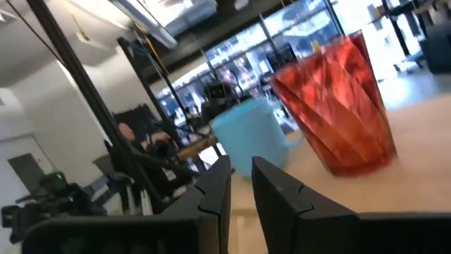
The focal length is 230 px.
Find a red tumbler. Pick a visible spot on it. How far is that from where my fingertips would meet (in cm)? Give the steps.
Where the fingertips would meet: at (247, 166), depth ~ 10.9 cm
Red tumbler: at (335, 106), depth ~ 18.7 cm
Forward = object depth - fingertip depth = 18.7 - 10.9 = 7.8 cm
Right of the fingertips ~ 8.0 cm
Down from the fingertips ~ -3.6 cm
Straight-line distance = sqrt(forward**2 + right**2 + down**2) = sqrt(7.8**2 + 8.0**2 + (-3.6)**2) = 11.7 cm
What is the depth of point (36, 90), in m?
3.678
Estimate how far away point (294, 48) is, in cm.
427.0
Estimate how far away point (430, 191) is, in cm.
14.7
